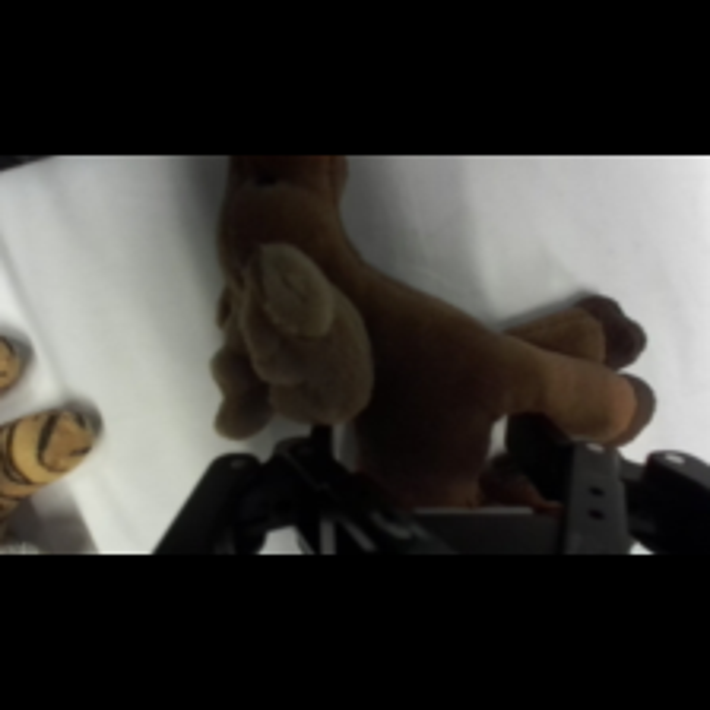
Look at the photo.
Query: Straight-line distance, the point at x=131, y=201 to the striped tan toy located at x=39, y=448? A rough figure will do.
Result: approx. 10 cm
Query: Need depth of the deer located at x=404, y=356 from the camera. A rough figure will do.
Result: approx. 13 cm
Query: Is the point at x=131, y=201 less than 7 cm out from the lens? (Y/N)
Result: N
Query: depth from camera for the striped tan toy located at x=39, y=448
A rough figure will do.
Result: approx. 15 cm
